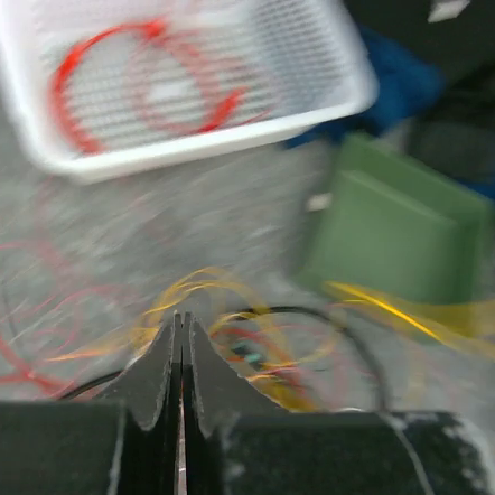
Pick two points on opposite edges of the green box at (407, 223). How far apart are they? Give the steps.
Real size ~ 15.3 cm
Edges: (386, 291), (426, 166)
Apparent size = sqrt((426 - 386)**2 + (291 - 166)**2) = 131 px
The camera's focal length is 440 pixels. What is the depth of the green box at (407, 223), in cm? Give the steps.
Distance from the camera = focal length * real size / apparent size = 440 * 15.3 / 131 = 51.4 cm
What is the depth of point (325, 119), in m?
0.432
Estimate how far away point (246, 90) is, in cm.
54.4
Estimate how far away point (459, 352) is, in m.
0.518
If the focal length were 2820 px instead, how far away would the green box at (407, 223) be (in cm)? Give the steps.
Distance from the camera = focal length * real size / apparent size = 2820 * 15.3 / 131 = 329.4 cm
